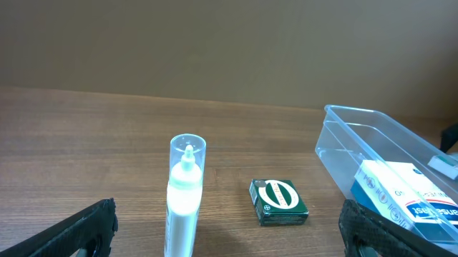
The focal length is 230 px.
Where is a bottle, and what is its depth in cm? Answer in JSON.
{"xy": [179, 233], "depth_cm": 19.4}
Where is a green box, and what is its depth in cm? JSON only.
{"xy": [280, 207], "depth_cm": 30.2}
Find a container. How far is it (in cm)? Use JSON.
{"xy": [348, 145], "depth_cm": 37.5}
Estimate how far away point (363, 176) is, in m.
0.34
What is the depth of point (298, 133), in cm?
54.4
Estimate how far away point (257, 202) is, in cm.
31.7
